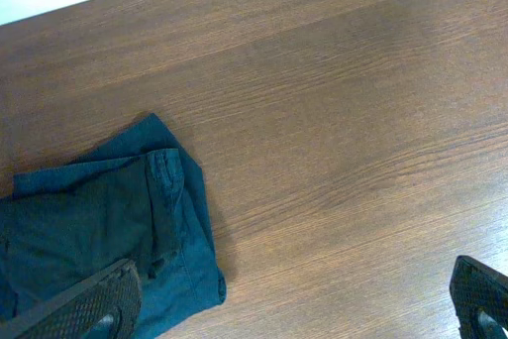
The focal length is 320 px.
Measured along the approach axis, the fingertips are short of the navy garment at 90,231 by 23.6 centimeters.
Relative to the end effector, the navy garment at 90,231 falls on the left.
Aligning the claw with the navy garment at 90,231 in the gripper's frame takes 25.0 centimeters left and 17.3 centimeters down.
